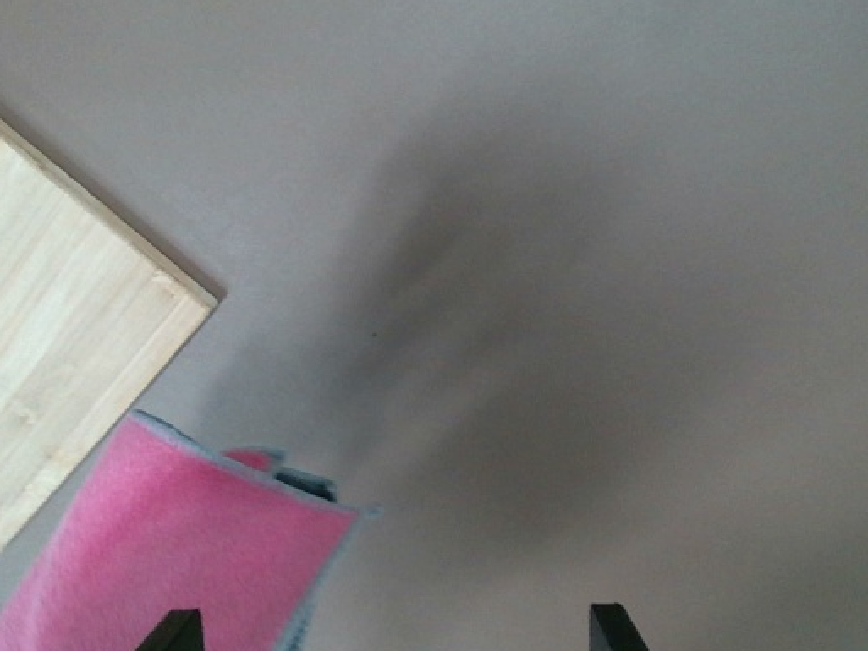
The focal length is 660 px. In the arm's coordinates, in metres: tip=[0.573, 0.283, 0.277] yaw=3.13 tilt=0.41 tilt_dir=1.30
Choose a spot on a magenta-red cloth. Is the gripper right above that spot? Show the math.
Magenta-red cloth: at (173, 526)
Going straight down, the gripper lands at: (467, 256)
Error right in the picture ≈ -0.093 m
Error up in the picture ≈ -0.029 m
Picture right, in the arm's axes = (cos(yaw), sin(yaw)) = (cos(3.13), sin(3.13)) = (-1.000, 0.012)
Picture up, in the arm's axes = (-sin(yaw), cos(yaw)) = (-0.012, -1.000)
Move = error right × picture right + error up × picture up = -0.093 × (-1.000, 0.012) + (-0.029) × (-0.012, -1.000) = (0.093, 0.028) m
New position = tip + move = (0.573, 0.283) + (0.093, 0.028) = (0.666, 0.311) m
Length of the move = √(0.093² + 0.028²) = 0.097 m
Lined up (within 0.02 m)? 0.097 ≥ 0.02, so no
